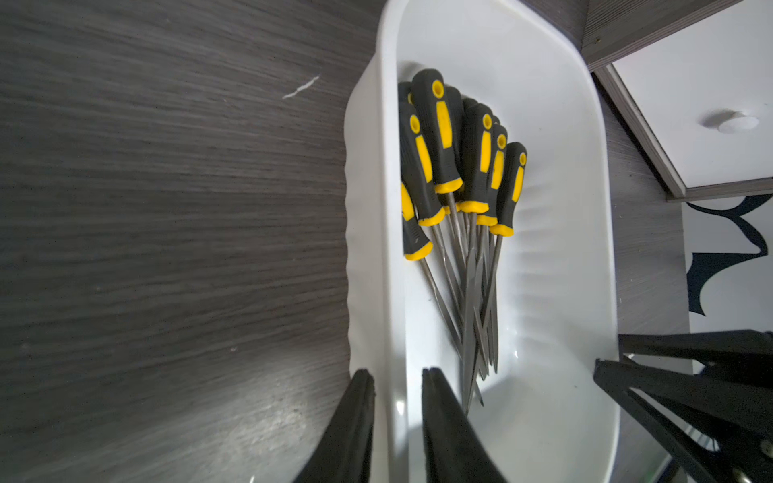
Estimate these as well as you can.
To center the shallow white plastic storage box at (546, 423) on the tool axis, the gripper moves 4 inches to the right and 4 inches down.
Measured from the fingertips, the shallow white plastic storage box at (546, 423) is 6 inches away.
